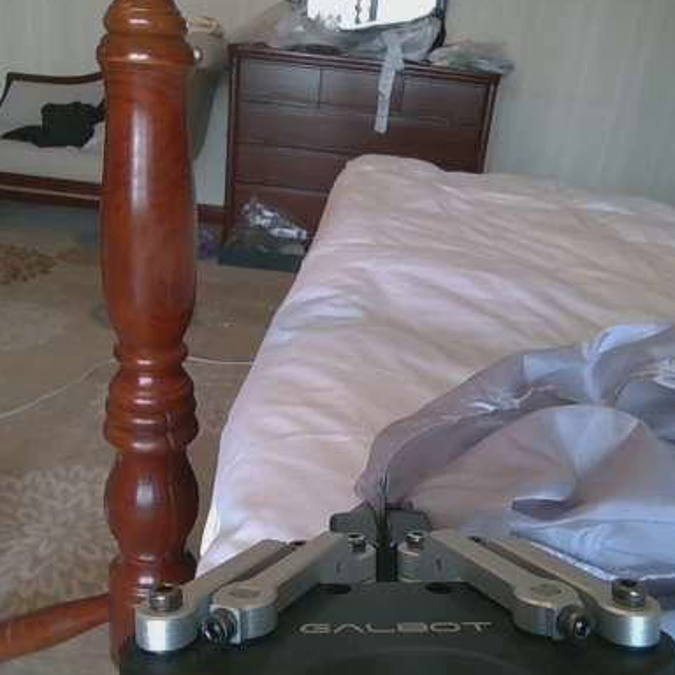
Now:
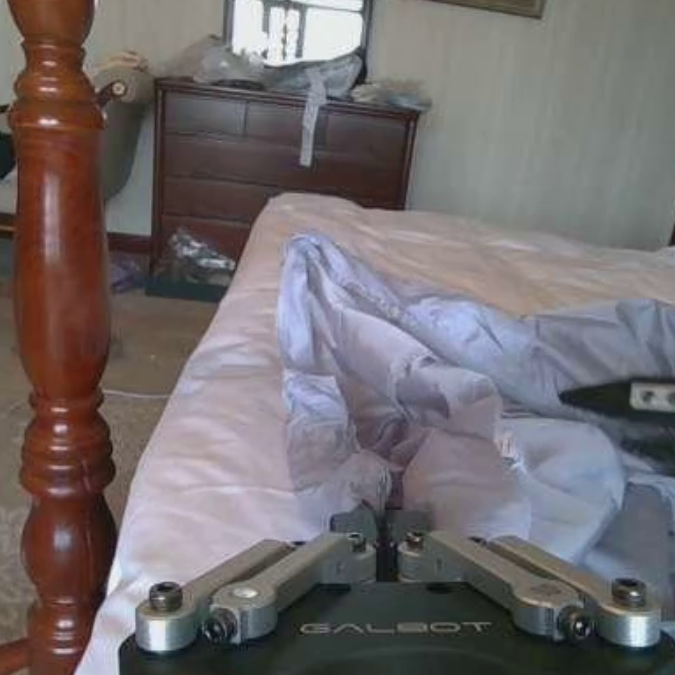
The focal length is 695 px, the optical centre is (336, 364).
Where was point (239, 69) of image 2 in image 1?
[314, 33]
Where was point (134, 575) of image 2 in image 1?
[237, 524]
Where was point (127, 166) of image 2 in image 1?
[201, 135]
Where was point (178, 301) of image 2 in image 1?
[251, 270]
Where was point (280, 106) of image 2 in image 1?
[355, 71]
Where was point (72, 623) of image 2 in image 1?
[153, 580]
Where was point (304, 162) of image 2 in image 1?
[380, 129]
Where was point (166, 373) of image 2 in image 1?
[242, 340]
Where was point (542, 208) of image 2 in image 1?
[627, 176]
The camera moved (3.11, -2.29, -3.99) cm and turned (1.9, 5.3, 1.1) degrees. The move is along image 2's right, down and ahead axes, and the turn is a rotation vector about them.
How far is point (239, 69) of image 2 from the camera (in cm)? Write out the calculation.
In image 1: (314, 33)
Lens distortion: small
With the camera's turn undone = (314, 33) rotated by (-1.9, -5.3, -1.1) degrees = (244, 60)
Shift in y = 60 - 69 = -9 px, too small to triangulate
Estimated depth ≈ 307.4 cm
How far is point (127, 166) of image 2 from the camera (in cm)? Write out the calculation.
In image 1: (201, 135)
Lens distortion: small
With the camera's turn undone = (201, 135) rotated by (-1.9, -5.3, -1.1) degrees = (130, 159)
Shift in y = 159 - 166 = -7 px, too small to triangulate
Estimated depth ≈ 343.1 cm
